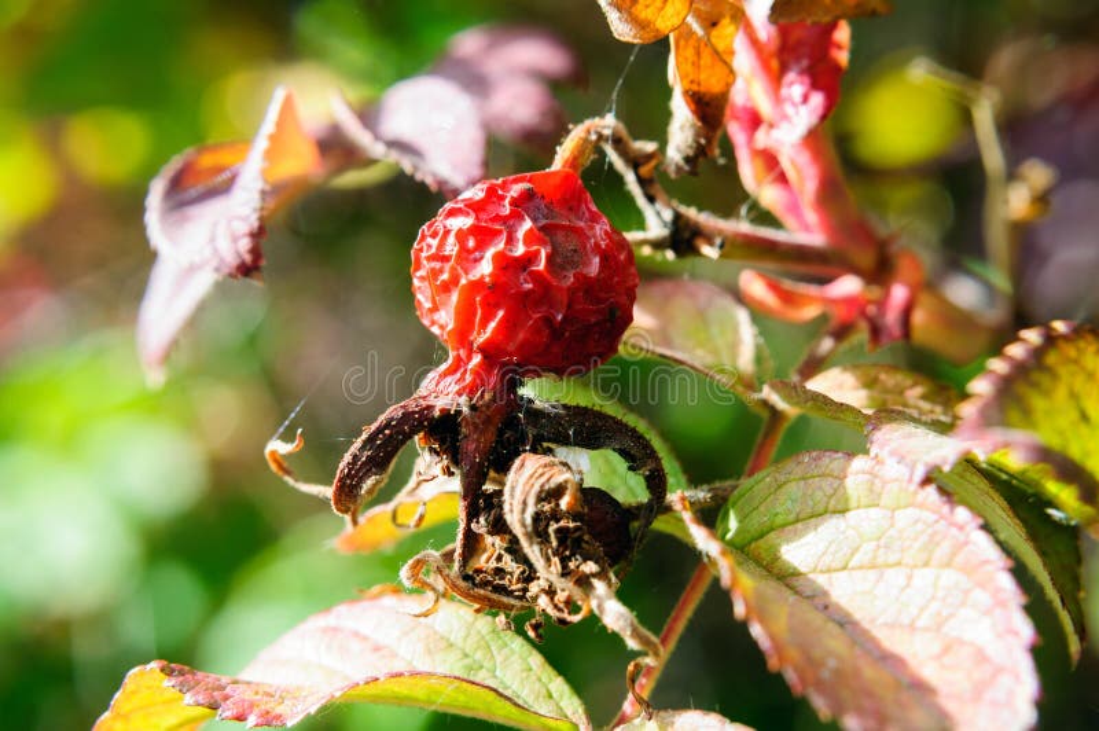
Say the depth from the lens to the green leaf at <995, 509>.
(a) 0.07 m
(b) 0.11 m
b
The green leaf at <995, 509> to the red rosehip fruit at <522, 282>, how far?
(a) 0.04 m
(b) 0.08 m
a
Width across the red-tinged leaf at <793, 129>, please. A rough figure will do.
0.01 m
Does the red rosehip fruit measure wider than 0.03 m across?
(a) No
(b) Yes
a
